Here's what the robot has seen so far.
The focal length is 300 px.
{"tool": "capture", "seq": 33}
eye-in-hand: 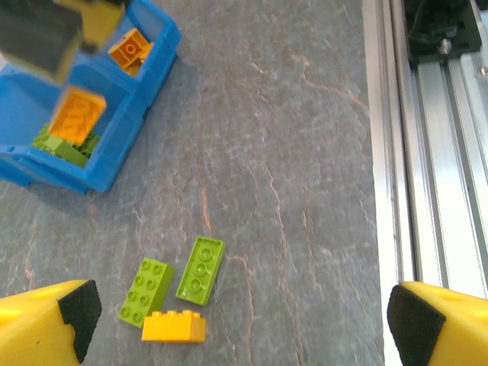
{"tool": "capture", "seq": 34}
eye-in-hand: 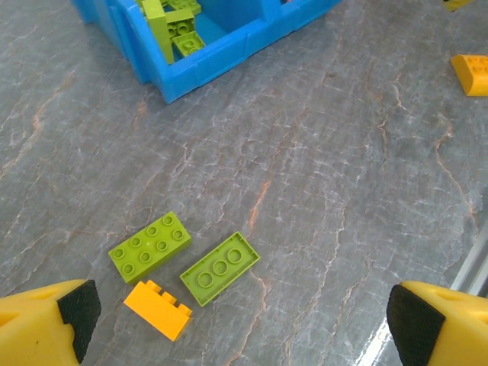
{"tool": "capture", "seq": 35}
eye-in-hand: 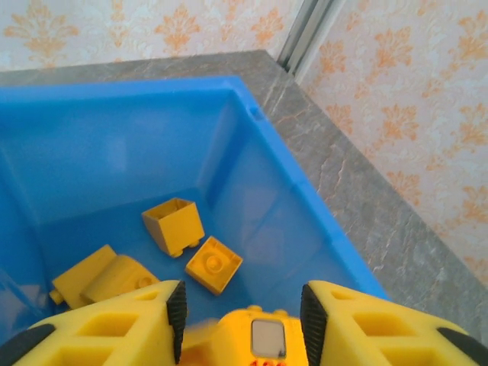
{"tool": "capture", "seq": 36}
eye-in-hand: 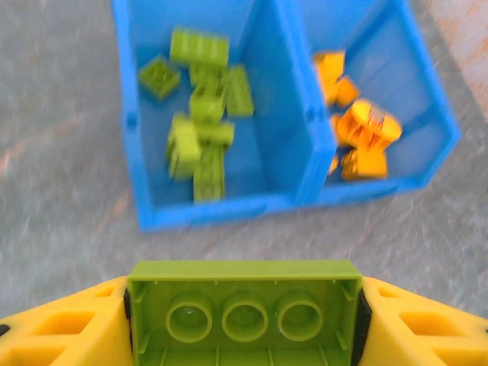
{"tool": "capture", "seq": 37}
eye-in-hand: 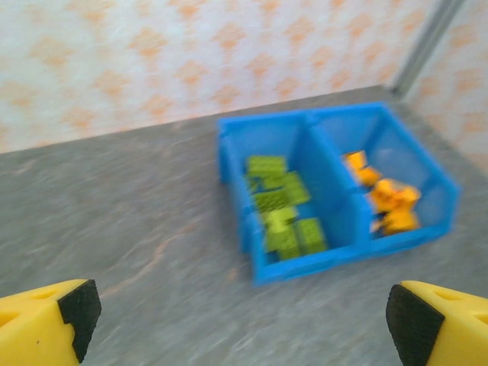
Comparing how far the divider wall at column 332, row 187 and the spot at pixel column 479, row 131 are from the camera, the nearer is the divider wall at column 332, row 187.
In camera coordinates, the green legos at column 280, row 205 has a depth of 19 in.
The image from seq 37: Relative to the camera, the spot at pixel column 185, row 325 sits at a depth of 15 in.
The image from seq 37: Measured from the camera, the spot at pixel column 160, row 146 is 23 in away.
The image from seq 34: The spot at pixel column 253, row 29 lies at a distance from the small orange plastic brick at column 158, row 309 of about 12 in.
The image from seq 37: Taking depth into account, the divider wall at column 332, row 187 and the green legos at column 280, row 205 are 4 in apart.
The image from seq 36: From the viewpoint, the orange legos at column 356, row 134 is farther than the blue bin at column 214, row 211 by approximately 3 in.
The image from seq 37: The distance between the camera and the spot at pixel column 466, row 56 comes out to 25 in.
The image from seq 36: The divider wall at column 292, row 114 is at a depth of 11 in.
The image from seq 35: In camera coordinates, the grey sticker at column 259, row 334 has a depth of 6 in.
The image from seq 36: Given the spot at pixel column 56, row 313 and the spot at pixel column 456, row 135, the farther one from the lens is the spot at pixel column 456, row 135.
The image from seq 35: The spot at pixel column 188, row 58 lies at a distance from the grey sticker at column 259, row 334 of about 14 in.
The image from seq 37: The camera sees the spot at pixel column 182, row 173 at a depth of 21 in.
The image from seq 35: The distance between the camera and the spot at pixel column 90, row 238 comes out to 9 in.
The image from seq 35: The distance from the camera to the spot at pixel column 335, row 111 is 19 in.
